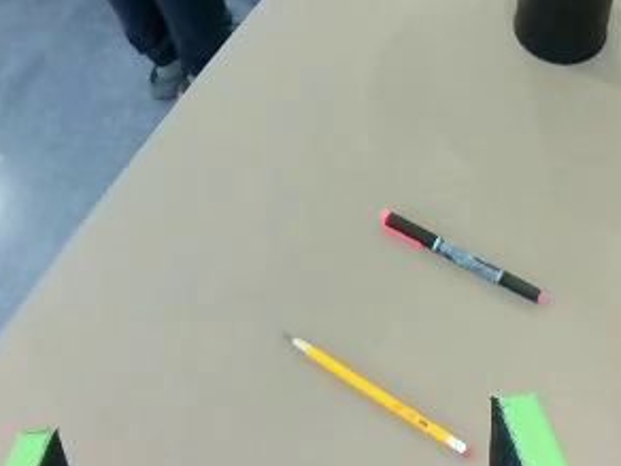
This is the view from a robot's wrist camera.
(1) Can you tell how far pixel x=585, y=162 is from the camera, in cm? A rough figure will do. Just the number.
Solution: 58
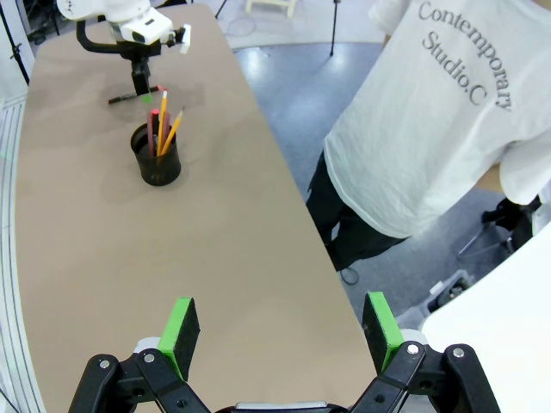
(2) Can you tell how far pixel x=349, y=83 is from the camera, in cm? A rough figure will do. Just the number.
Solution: 220
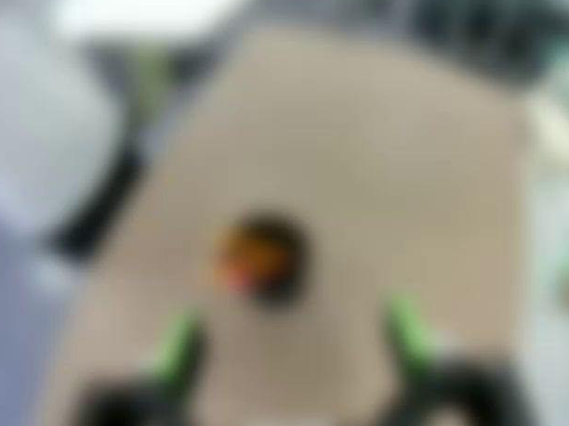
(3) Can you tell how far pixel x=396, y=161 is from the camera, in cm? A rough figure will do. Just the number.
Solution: 49
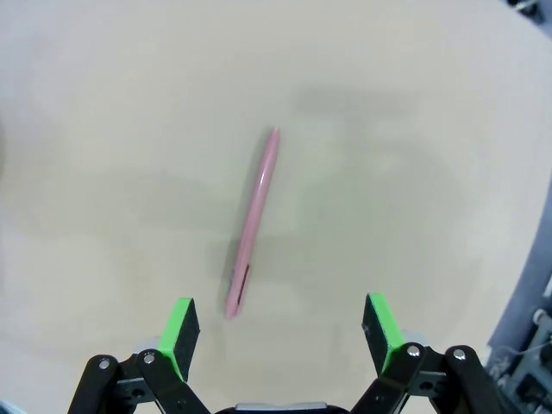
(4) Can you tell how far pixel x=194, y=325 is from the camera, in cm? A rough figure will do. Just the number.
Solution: 14
